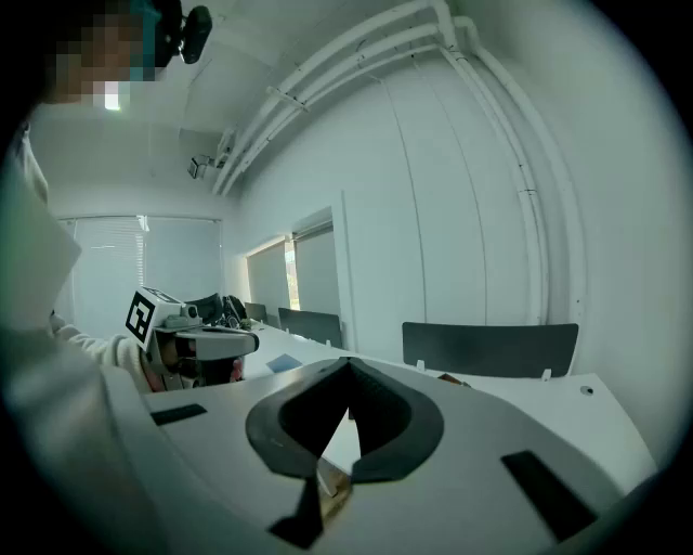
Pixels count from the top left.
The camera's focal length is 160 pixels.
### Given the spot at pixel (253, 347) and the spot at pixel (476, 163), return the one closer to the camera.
spot at pixel (253, 347)

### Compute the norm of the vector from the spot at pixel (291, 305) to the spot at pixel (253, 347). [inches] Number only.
64.2

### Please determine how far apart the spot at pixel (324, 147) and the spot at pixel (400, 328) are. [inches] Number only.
58.0

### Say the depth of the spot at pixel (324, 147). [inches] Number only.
44.6

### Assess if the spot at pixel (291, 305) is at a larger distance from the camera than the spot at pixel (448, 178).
Yes.

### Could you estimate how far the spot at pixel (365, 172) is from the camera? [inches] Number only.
37.3

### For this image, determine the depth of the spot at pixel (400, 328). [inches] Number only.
35.4

